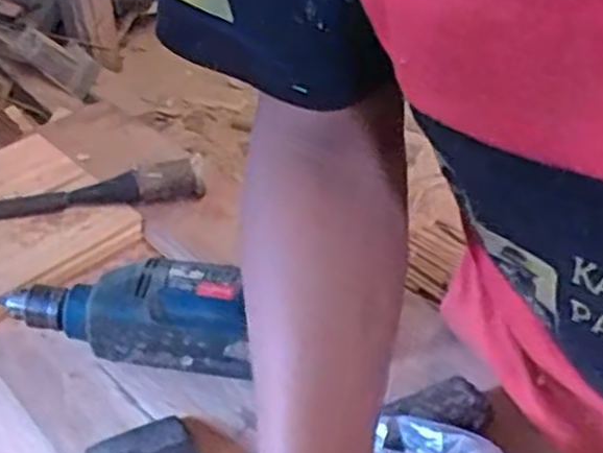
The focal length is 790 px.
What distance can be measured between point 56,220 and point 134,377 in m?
0.206

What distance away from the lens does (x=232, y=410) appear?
576 millimetres

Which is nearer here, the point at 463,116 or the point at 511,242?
the point at 463,116

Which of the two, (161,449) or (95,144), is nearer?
(161,449)

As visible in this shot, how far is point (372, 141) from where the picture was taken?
16.25 inches

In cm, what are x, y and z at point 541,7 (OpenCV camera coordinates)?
(6.5, -6.0, 22.4)

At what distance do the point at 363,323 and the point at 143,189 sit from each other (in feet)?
1.258

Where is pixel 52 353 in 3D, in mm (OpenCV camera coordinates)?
(-193, 99, 608)

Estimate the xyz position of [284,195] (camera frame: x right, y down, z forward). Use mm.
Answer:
(-9, -16, 402)

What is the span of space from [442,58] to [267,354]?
0.604 ft

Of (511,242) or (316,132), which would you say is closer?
(511,242)

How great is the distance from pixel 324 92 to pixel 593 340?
0.149m

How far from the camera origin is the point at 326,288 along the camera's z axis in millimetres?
396

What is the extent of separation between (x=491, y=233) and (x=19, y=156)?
2.061 feet

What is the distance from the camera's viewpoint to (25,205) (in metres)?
0.757

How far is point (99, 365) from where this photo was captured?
0.598m

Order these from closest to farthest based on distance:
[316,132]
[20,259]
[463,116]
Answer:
[463,116], [316,132], [20,259]

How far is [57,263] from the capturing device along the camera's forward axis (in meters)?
0.691

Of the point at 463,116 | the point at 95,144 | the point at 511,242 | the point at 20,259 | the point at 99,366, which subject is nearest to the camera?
the point at 463,116

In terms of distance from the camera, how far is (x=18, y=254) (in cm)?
69.1

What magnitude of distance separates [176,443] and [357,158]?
0.785 ft

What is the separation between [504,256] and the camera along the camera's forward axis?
321 mm

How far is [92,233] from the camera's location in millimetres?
719
